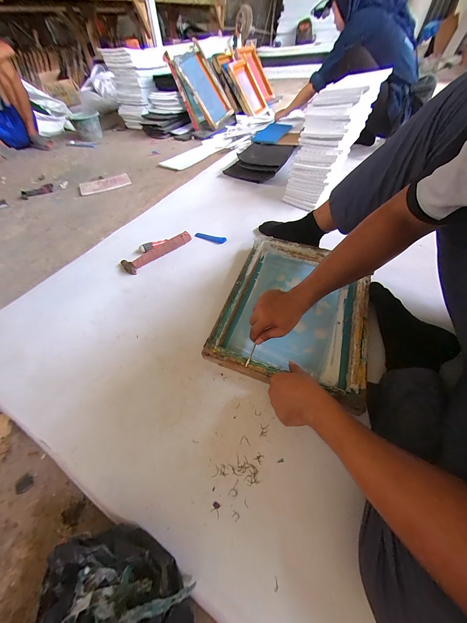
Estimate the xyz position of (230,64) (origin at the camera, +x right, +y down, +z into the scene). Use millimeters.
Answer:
(-18, -1670, 1439)

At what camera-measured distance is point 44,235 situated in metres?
0.899

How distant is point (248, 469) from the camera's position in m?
0.385

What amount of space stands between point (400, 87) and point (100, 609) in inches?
67.33

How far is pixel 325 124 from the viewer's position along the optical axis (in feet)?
2.209

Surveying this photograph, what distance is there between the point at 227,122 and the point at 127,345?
1728 mm

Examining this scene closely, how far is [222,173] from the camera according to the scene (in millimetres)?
1079

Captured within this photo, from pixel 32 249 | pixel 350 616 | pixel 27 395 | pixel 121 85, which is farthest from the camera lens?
pixel 121 85

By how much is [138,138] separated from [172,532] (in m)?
1.960

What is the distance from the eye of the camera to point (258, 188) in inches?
39.56

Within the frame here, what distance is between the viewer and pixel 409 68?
0.880m

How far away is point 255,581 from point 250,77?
2548 mm

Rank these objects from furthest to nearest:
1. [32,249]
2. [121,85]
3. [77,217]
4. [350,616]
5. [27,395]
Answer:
[121,85] > [77,217] > [32,249] > [27,395] > [350,616]

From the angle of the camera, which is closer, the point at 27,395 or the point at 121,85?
the point at 27,395

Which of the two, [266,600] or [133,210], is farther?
[133,210]

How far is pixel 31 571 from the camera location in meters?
0.338

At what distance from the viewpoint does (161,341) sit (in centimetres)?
56.0

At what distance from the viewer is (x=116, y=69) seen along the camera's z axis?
4.537 feet

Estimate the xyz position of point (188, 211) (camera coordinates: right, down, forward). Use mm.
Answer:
(-204, -456, 971)

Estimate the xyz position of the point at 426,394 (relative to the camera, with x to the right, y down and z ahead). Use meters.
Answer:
(0.337, 0.145, 0.371)

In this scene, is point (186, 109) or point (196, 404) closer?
point (196, 404)

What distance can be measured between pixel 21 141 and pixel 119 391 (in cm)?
187.1
